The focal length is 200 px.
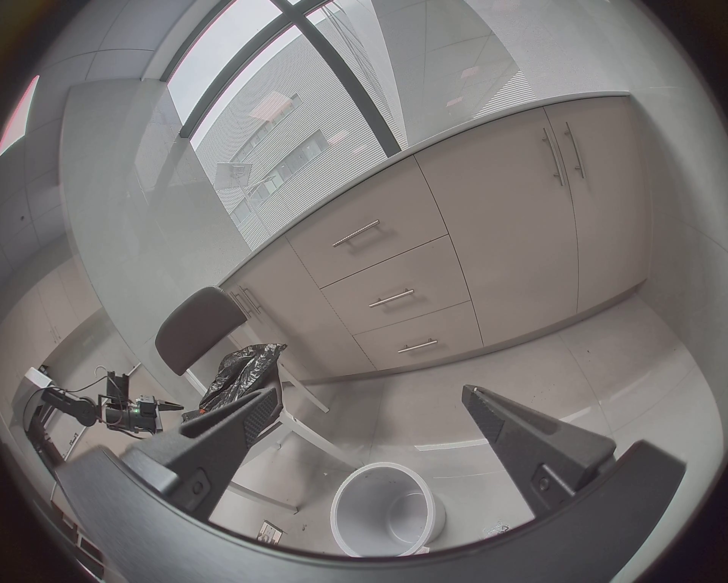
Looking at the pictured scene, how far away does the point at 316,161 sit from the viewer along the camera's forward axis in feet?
3.078

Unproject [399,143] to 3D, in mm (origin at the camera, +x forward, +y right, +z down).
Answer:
(737, 155, -653)

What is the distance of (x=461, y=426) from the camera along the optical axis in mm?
537

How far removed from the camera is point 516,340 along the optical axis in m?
0.647

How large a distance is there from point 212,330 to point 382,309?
2.078 feet

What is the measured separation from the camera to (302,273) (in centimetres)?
65.3

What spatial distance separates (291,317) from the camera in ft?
2.549

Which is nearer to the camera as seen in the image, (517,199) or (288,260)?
(517,199)

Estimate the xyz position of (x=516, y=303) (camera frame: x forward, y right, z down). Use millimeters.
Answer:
(519, 478, 38)

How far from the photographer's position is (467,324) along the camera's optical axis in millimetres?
602

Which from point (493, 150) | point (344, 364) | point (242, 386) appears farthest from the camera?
point (344, 364)

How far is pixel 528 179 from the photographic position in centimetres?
35.0

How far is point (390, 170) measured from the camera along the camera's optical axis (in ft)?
1.417

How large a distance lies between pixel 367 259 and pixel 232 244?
1172 mm

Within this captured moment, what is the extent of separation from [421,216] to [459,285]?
0.746 ft

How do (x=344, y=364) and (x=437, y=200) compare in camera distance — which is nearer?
(x=437, y=200)

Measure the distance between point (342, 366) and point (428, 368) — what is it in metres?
0.390

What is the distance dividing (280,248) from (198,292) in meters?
0.367

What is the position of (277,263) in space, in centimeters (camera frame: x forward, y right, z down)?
(65.7, -30.8, -9.8)

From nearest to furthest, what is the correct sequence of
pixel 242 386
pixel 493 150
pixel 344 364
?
1. pixel 493 150
2. pixel 242 386
3. pixel 344 364

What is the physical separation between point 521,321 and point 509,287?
0.488 feet

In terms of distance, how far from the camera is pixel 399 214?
48.3 centimetres
